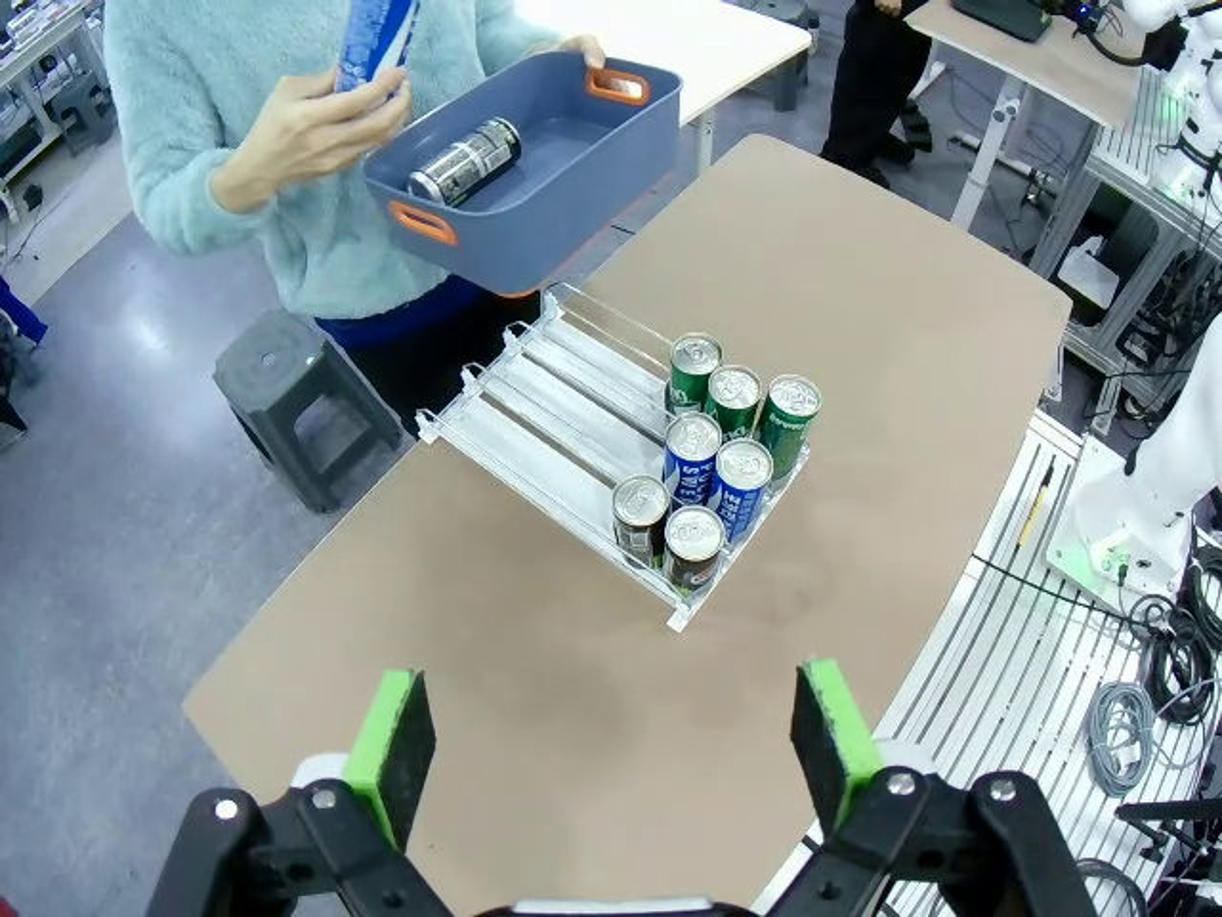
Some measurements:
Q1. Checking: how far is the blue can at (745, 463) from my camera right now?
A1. 60.1 cm, roughly.

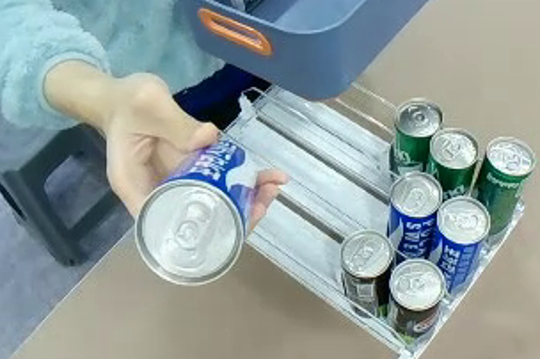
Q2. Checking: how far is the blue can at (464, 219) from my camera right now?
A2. 60.1 cm, roughly.

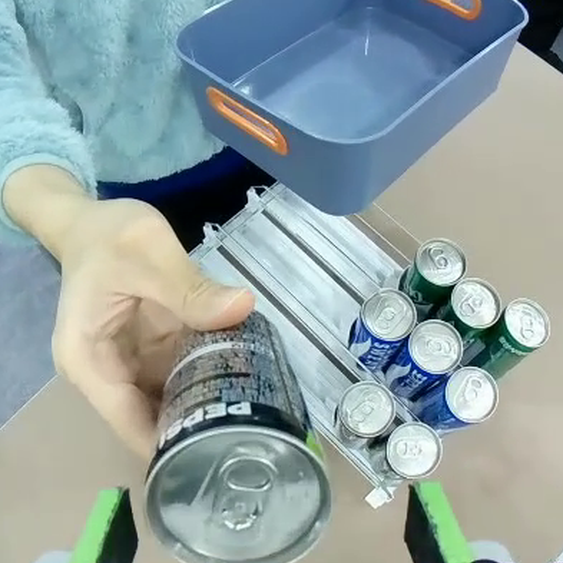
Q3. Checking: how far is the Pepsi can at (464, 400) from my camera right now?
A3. 43.9 cm, roughly.

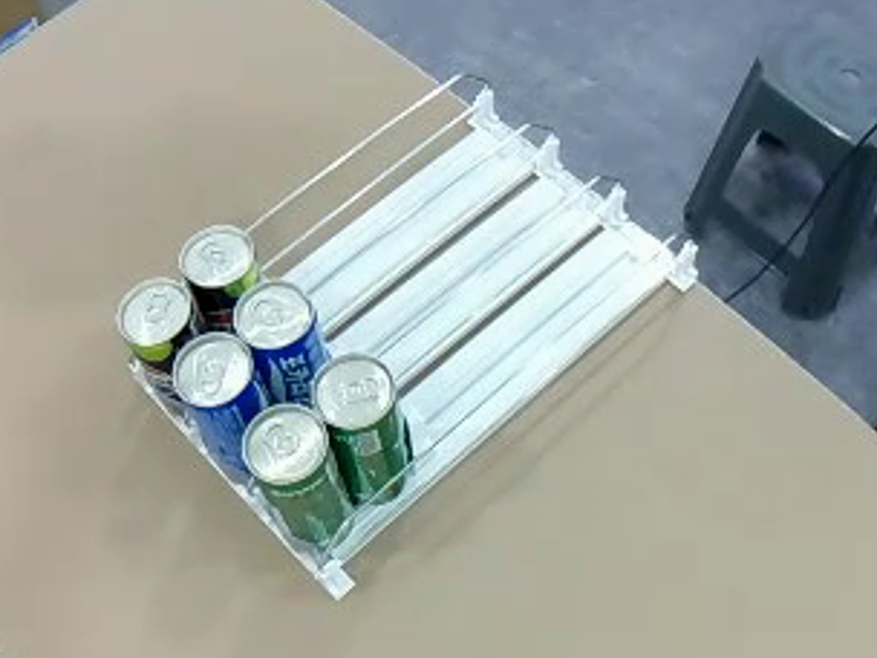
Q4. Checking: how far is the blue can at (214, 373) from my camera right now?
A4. 62.4 cm, roughly.

